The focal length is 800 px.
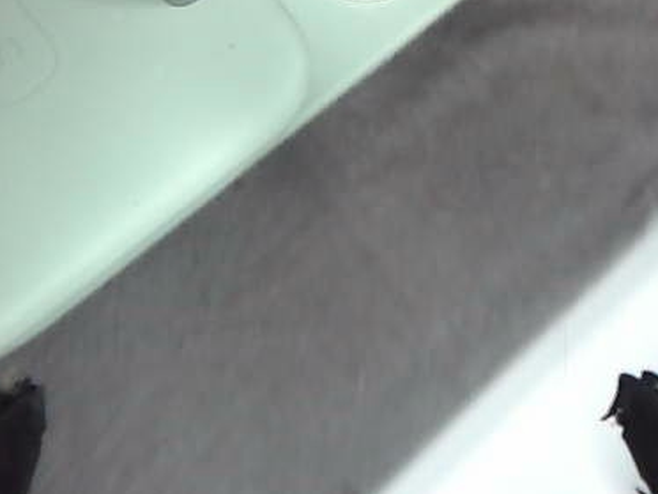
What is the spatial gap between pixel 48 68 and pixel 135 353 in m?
0.138

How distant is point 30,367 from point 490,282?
0.206 meters

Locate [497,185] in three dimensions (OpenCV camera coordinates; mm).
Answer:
(80, -30, 380)

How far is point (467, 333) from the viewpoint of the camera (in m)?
0.375

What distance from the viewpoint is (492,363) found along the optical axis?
37.7cm

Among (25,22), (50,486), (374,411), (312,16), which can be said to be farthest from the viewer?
(374,411)

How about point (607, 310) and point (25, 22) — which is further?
point (607, 310)

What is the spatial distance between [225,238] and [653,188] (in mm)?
212

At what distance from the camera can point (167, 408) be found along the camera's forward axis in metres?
0.348

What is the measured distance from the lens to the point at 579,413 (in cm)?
38.5

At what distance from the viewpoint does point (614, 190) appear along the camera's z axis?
0.392m

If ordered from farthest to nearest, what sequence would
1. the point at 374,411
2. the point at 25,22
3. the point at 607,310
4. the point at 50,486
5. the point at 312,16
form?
1. the point at 607,310
2. the point at 374,411
3. the point at 50,486
4. the point at 312,16
5. the point at 25,22

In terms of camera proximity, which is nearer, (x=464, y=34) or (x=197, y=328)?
(x=197, y=328)

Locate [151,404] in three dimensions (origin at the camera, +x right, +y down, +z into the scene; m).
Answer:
(-0.076, 0.067, 0.347)

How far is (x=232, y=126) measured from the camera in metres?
0.265

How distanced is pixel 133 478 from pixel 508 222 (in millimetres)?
203

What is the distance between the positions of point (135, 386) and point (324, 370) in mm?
82

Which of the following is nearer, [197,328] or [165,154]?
[165,154]

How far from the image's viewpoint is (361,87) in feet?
1.205

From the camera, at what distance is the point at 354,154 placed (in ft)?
1.202

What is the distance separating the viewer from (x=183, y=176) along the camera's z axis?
26.2cm

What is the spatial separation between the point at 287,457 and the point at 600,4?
0.864 feet

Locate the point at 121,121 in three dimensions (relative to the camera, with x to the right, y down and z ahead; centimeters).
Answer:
(-6.7, -4.0, 25.7)
